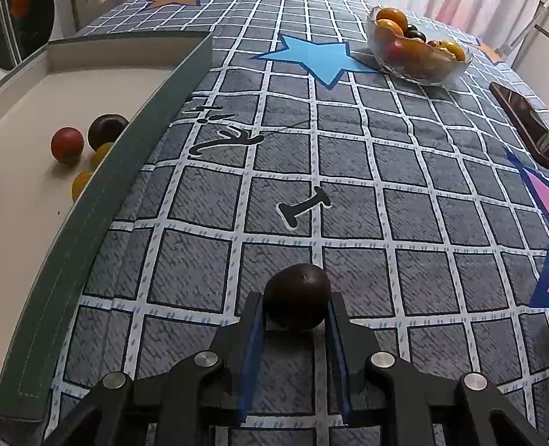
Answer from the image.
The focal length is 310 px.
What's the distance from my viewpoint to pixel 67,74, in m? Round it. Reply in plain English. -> The scene depth at pixel 67,74 is 0.24 m.
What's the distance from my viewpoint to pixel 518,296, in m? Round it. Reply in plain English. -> The scene depth at pixel 518,296 is 0.14 m.
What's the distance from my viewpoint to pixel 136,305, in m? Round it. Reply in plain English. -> The scene depth at pixel 136,305 is 0.12 m.
